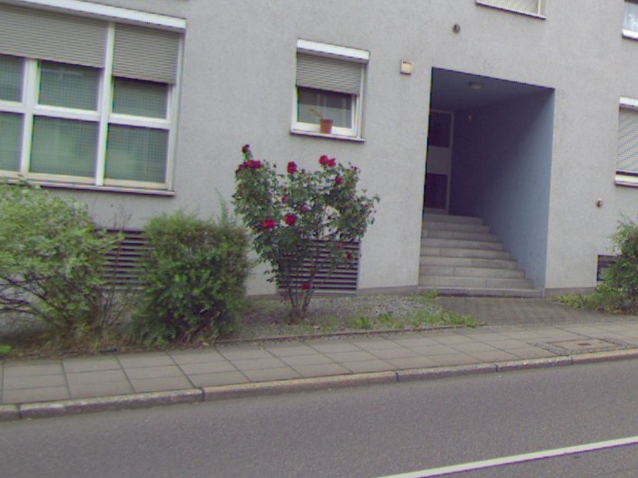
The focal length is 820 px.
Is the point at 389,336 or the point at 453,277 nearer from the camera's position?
the point at 389,336

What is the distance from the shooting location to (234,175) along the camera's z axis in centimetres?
1121

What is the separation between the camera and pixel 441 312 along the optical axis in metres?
11.6

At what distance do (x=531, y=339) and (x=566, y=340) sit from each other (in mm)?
425

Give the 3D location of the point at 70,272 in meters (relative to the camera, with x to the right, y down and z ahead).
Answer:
(-2.60, 0.34, 9.80)

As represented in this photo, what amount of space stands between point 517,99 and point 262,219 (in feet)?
22.2

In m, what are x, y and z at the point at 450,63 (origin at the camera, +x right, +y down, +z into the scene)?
(2.19, -2.83, 13.67)

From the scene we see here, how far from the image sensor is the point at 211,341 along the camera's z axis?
9718 millimetres

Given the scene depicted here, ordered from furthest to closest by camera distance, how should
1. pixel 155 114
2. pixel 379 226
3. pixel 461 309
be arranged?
pixel 379 226
pixel 155 114
pixel 461 309

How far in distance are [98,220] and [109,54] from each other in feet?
10.3

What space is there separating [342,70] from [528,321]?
16.3ft

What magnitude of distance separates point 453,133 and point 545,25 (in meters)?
4.11

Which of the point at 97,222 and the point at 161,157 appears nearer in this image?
the point at 97,222

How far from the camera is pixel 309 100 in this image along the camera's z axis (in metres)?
13.2

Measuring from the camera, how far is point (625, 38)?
14.8m

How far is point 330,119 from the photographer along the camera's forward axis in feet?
43.6

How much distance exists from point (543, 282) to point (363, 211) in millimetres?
4806

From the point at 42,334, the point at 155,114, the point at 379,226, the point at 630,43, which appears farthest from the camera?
the point at 630,43

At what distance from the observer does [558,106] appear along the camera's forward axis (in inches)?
566

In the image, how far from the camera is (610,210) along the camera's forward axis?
48.6 ft

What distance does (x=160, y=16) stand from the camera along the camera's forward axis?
40.2 ft

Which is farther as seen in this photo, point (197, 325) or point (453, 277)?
point (453, 277)

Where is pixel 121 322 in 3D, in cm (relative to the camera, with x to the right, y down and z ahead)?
(-210, 87, 986)
